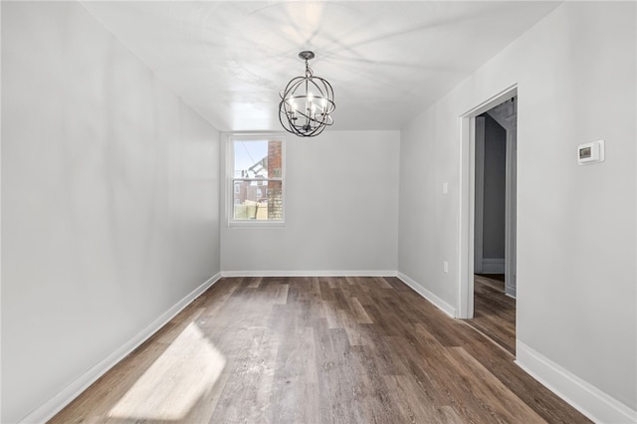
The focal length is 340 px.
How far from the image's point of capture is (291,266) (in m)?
5.55

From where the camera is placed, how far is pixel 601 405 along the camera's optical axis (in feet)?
5.63

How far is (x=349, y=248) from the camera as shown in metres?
5.55

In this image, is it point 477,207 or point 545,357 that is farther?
point 477,207

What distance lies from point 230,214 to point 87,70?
3542mm

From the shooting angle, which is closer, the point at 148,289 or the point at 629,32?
the point at 629,32

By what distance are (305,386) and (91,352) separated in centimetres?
135

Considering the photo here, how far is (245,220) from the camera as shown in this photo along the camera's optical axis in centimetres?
559

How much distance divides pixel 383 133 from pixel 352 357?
153 inches

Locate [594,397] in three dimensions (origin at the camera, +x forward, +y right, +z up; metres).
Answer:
(1.76, 1.41, -0.95)

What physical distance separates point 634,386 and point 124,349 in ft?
9.89

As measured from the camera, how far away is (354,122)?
498 cm

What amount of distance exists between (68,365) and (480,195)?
5.73 metres

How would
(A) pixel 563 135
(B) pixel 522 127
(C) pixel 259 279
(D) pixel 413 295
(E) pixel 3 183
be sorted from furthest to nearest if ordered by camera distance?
1. (C) pixel 259 279
2. (D) pixel 413 295
3. (B) pixel 522 127
4. (A) pixel 563 135
5. (E) pixel 3 183

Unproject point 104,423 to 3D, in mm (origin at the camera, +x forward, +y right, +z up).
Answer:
(1708, -1067, -1052)

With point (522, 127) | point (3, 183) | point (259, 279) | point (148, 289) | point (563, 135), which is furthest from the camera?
point (259, 279)

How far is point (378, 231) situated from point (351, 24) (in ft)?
12.3

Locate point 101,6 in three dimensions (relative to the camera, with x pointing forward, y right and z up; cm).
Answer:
(204, -129, 122)

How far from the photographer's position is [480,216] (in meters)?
5.75

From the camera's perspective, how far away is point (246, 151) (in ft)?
18.4

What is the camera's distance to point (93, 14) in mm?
2117

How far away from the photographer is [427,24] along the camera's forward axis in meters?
2.26

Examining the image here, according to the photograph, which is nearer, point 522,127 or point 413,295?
point 522,127
